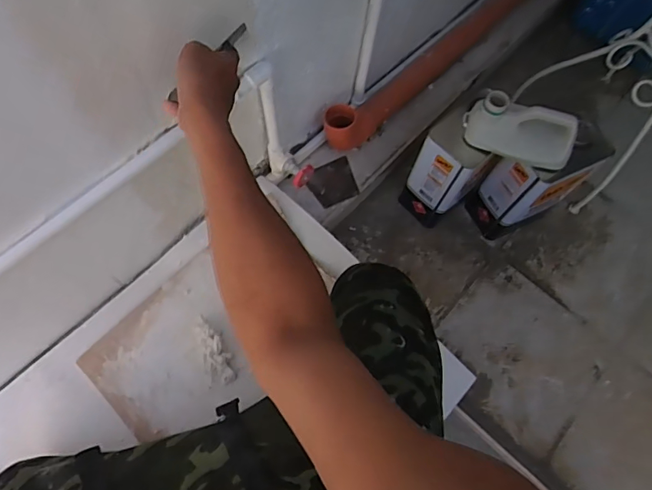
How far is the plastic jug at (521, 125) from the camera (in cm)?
79.5
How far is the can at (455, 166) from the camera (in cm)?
92.3
